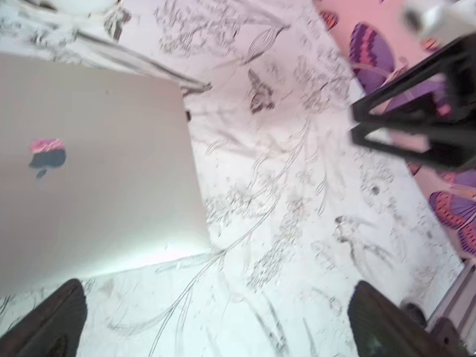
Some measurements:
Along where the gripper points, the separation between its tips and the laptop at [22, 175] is 5.7 in.
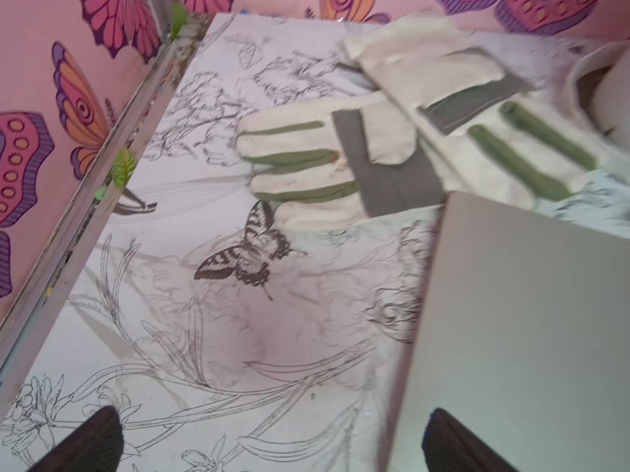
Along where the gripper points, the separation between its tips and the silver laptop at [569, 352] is 3.6 in.
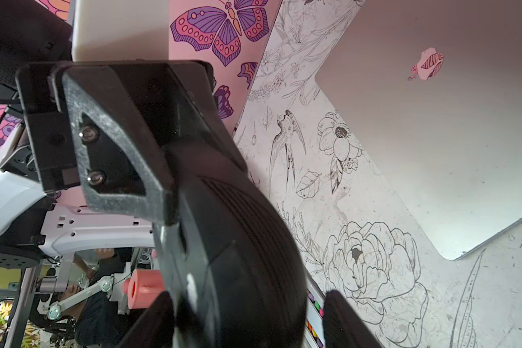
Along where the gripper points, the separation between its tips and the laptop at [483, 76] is 7.8 in.
